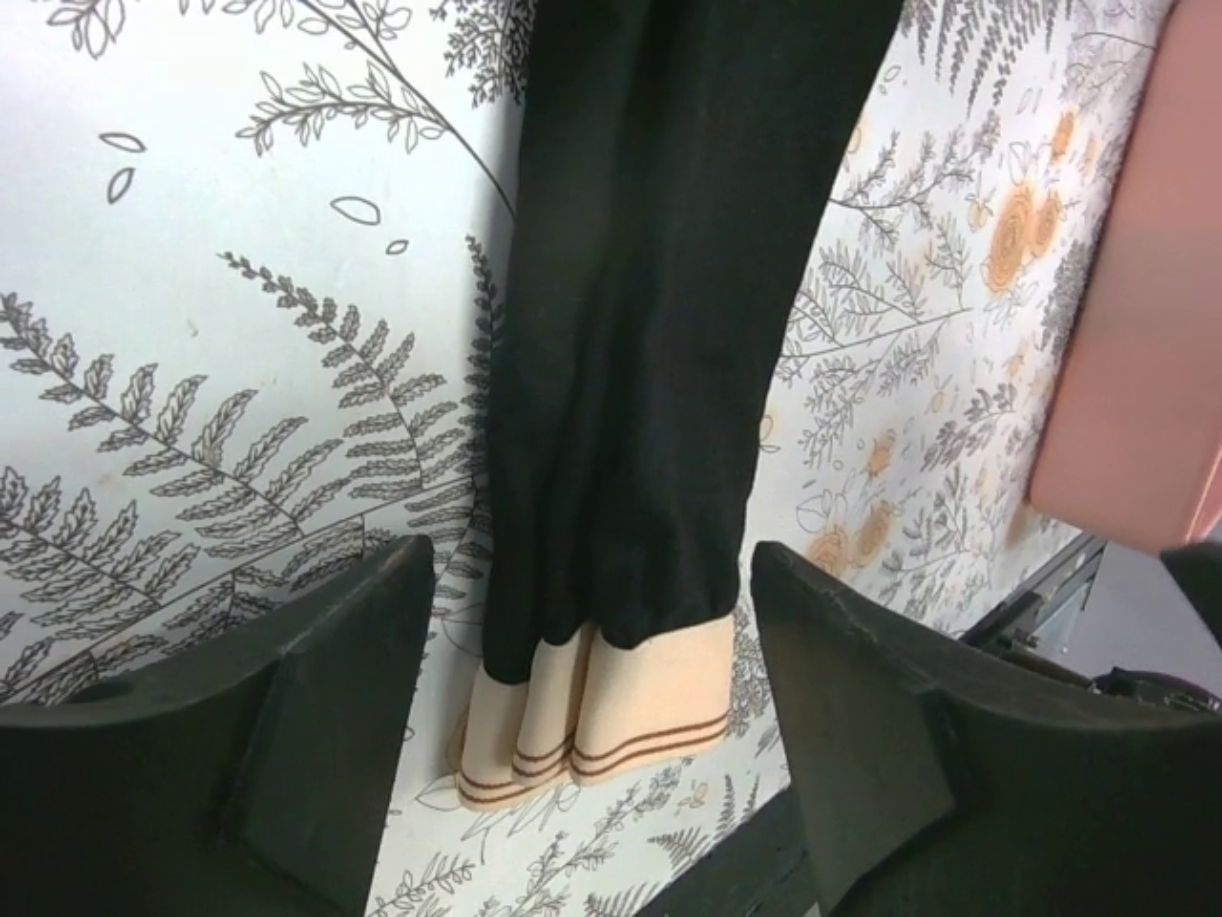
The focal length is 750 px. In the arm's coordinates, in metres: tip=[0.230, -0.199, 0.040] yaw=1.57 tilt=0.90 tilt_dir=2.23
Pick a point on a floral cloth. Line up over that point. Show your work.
Floral cloth: pixel (231, 425)
Where the gripper would land: (584, 553)
Offset right in the image ≈ -0.054 m
Offset up in the image ≈ 0.033 m
Image right, in the arm's axes = (cos(yaw), sin(yaw)) = (cos(1.57), sin(1.57)) = (0.001, 1.000)
Image up, in the arm's axes = (-sin(yaw), cos(yaw)) = (-1.000, 0.001)
Move = offset right × image right + offset up × image up = -0.054 × (0.001, 1.000) + 0.033 × (-1.000, 0.001) = (-0.033, -0.054) m
New position = tip + move = (0.230, -0.199) + (-0.033, -0.054) = (0.197, -0.253) m
Length of the move = √((-0.033)² + (-0.054)²) = 0.063 m
Lined up before the move (within 0.02 m)? 0.063 ≥ 0.02, so no
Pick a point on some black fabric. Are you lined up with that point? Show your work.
Black fabric: pixel (684, 134)
Where the gripper would land: (584, 553)
Offset right in the image ≈ 0.021 m
Offset up in the image ≈ 0.077 m
Image right, in the arm's axes = (cos(yaw), sin(yaw)) = (cos(1.57), sin(1.57)) = (0.001, 1.000)
Image up, in the arm's axes = (-sin(yaw), cos(yaw)) = (-1.000, 0.001)
Move = offset right × image right + offset up × image up = 0.021 × (0.001, 1.000) + 0.077 × (-1.000, 0.001) = (-0.077, 0.021) m
New position = tip + move = (0.230, -0.199) + (-0.077, 0.021) = (0.153, -0.178) m
Length of the move = √((-0.077)² + 0.021²) = 0.080 m
Lined up (within 0.02 m)? 0.080 ≥ 0.02, so no
